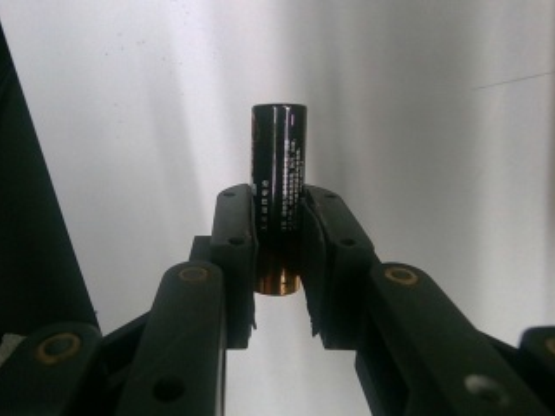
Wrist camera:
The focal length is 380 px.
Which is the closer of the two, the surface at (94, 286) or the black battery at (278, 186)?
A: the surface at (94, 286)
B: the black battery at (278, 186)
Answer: B
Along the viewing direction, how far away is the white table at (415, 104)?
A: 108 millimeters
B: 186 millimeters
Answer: B
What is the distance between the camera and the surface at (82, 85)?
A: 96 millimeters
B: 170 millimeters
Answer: B
